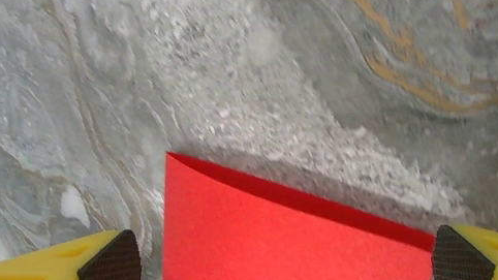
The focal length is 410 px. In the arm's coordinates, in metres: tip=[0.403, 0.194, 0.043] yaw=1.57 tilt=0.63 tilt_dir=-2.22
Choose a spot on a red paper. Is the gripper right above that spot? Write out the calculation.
Red paper: pixel (270, 261)
Spot straight below the gripper: (327, 213)
Gap right in the picture ≈ -0.019 m
Gap up in the picture ≈ -0.019 m
Picture right, in the arm's axes = (cos(yaw), sin(yaw)) = (cos(1.57), sin(1.57)) = (0.001, 1.000)
Picture up, in the arm's axes = (-sin(yaw), cos(yaw)) = (-1.000, 0.001)
Move = gap right × picture right + gap up × picture up = -0.019 × (0.001, 1.000) + (-0.019) × (-1.000, 0.001) = (0.019, -0.019) m
New position = tip + move = (0.403, 0.194) + (0.019, -0.019) = (0.422, 0.175) m
Distance to move = √(0.019² + (-0.019)²) = 0.027 m
Lined up (within 0.02 m)? 0.027 ≥ 0.02, so no
